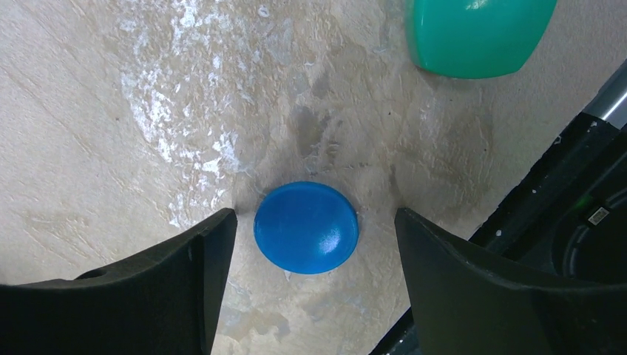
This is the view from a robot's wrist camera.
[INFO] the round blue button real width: 4.9cm
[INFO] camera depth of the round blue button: 14.9cm
